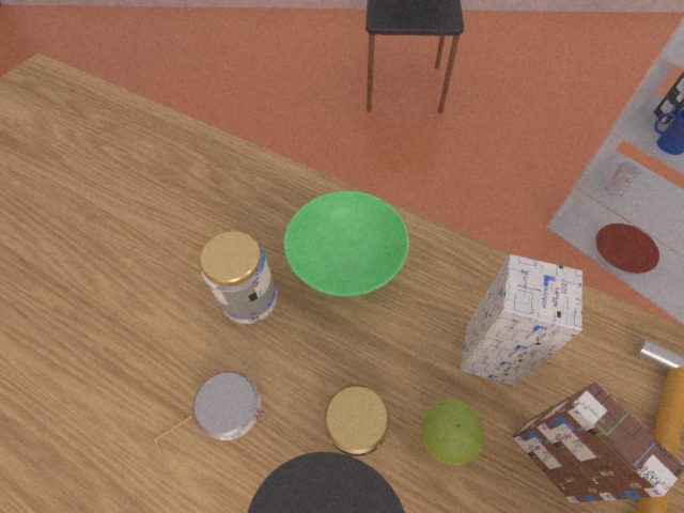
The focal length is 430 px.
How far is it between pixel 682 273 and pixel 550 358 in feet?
5.104

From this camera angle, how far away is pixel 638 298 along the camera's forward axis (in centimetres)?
168.9

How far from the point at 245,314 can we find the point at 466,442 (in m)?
0.337

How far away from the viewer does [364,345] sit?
63.2cm

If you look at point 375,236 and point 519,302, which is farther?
point 375,236

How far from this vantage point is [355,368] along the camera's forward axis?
61.5 cm

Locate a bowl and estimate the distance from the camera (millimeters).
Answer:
[346,244], 721 millimeters

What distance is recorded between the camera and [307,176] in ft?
2.650

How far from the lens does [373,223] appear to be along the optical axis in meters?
0.720

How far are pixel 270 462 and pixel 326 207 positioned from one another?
39.1 centimetres

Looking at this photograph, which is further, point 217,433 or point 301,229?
point 301,229

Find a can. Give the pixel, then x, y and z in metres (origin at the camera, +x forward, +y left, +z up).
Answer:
(227, 405), at (0.558, 0.150, -0.194)

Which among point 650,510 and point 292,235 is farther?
point 292,235

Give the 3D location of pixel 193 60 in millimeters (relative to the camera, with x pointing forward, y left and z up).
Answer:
(2574, 890, 1179)

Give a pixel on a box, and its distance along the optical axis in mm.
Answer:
(597, 450), 411 mm

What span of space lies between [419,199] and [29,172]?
1.501 metres

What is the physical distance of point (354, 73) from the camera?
247.3cm

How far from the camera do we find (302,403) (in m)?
0.591

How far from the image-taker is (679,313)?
164.2cm

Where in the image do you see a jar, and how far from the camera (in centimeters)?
[238,276], 54.5 centimeters

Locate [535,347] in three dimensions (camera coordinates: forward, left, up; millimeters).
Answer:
(480, -218, -103)
